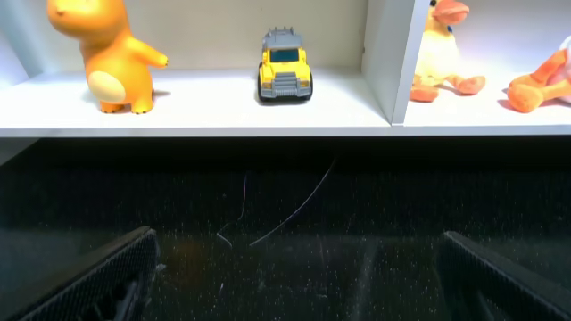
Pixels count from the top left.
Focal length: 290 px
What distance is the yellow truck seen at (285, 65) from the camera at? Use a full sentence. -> The camera sees the yellow truck seen at (285, 65) at a depth of 320 millimeters.
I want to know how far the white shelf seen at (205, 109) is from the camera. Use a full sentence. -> The white shelf seen at (205, 109) lies at roughly 331 millimeters from the camera.
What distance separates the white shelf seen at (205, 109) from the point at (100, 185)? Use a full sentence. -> Measured point to point, the white shelf seen at (205, 109) and the point at (100, 185) are 191 millimeters apart.
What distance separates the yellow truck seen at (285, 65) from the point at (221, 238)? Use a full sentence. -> The yellow truck seen at (285, 65) and the point at (221, 238) sit about 199 millimeters from each other.
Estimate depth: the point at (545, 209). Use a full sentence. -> In this image, the depth of the point at (545, 209) is roughly 319 millimeters.
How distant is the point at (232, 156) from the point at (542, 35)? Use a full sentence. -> The distance separating the point at (542, 35) and the point at (232, 156) is roughly 471 millimeters.
